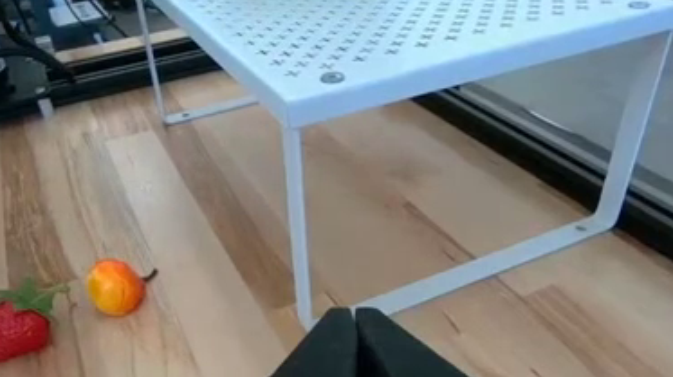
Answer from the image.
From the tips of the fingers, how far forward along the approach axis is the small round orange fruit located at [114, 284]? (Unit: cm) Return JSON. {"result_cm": 19.8}
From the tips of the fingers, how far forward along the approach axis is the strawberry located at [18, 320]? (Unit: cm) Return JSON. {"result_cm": 17.1}
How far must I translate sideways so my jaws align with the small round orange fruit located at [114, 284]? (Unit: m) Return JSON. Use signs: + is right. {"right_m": -0.115}
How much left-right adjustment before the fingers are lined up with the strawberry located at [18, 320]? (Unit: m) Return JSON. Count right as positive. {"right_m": -0.158}
